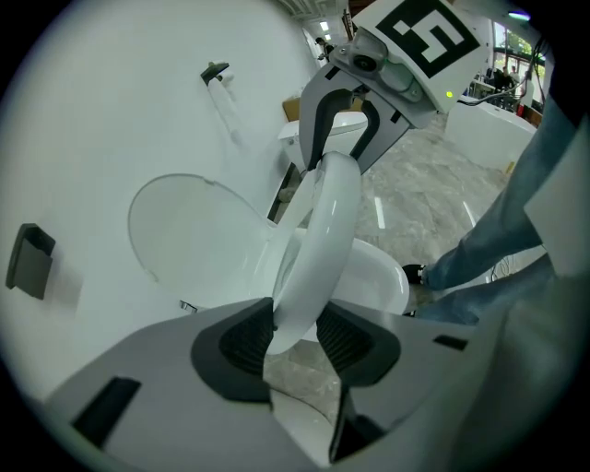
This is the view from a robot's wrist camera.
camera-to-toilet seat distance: 8.2 cm.
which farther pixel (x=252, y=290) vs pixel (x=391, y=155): Pixel (x=391, y=155).
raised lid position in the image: (x=194, y=234)
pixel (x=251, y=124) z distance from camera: 83.2 cm.
